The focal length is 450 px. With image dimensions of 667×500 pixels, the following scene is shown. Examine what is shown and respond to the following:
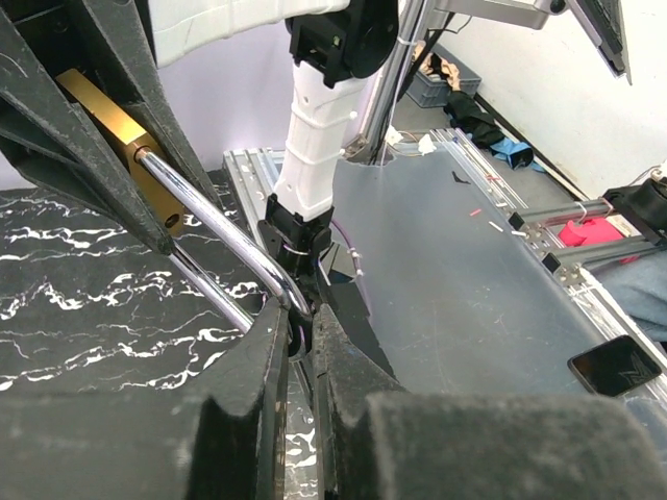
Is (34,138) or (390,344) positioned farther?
(390,344)

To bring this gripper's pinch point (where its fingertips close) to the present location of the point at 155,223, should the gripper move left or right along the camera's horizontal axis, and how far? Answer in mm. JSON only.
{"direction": "left", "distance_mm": 49}

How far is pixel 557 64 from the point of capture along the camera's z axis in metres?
2.425

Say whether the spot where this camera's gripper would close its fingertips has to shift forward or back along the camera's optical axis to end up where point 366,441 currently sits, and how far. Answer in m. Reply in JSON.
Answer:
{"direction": "back", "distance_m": 0.113}

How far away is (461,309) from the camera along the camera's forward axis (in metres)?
0.729

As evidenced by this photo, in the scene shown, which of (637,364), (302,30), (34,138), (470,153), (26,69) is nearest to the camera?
(26,69)

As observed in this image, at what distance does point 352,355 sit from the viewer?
0.095 metres

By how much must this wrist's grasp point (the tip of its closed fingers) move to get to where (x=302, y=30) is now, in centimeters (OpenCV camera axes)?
(-1.8, -22.4, 27.0)

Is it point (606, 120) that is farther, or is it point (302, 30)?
point (606, 120)

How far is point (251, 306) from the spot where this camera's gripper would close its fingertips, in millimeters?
503

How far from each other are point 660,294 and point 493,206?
358 mm

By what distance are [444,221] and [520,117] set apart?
2.142 m

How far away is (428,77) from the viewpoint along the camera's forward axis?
2647 millimetres

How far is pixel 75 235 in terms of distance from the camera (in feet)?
2.134

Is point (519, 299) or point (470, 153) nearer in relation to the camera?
point (519, 299)

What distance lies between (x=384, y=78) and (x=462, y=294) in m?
0.414

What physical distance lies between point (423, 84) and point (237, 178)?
212.6 centimetres

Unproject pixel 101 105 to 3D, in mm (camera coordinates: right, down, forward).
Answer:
(-78, -49, 146)

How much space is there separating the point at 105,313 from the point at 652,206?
102.2 cm

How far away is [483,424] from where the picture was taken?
33 millimetres

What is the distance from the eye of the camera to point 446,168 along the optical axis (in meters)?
0.991

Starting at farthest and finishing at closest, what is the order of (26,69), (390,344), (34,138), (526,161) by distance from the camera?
(526,161)
(390,344)
(34,138)
(26,69)

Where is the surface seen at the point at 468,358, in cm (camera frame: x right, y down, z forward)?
(19.6, 15.9, 66.8)

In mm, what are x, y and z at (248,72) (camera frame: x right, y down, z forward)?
(-143, -297, 748)

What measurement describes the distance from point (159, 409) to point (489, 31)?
3172 millimetres

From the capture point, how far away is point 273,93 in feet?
2.617

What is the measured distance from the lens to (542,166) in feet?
8.340
